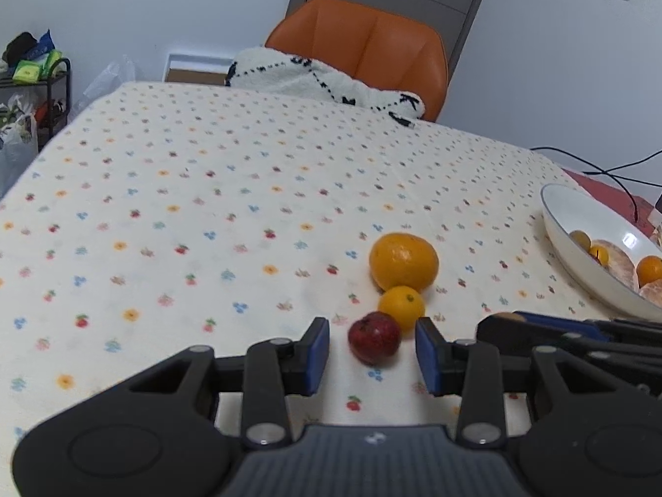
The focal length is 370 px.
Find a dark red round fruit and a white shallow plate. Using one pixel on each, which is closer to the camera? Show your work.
Dark red round fruit: at (374, 335), depth ~ 15.8 cm
White shallow plate: at (569, 210), depth ~ 37.2 cm
Compare the depths: 15.8 < 37.2
Answer: dark red round fruit
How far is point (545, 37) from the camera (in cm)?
115.7
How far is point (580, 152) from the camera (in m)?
1.059
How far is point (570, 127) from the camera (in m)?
1.089
